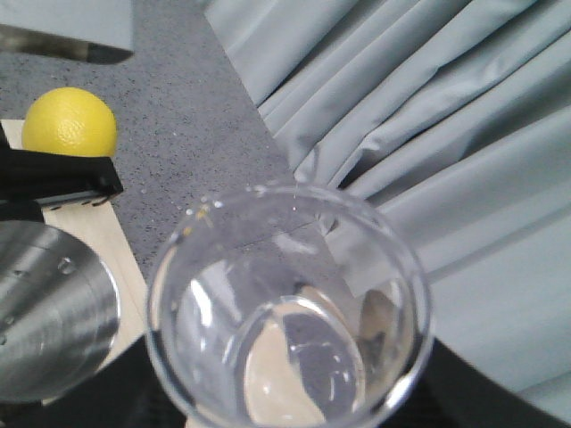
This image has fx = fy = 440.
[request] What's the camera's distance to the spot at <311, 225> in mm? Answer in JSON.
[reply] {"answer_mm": 99}
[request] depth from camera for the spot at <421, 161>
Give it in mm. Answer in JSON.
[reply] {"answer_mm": 549}
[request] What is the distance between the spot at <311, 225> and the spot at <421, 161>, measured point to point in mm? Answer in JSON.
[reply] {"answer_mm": 481}
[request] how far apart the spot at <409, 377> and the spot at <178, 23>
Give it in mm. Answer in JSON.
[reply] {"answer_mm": 669}
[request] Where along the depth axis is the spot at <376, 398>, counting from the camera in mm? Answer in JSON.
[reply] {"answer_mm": 82}
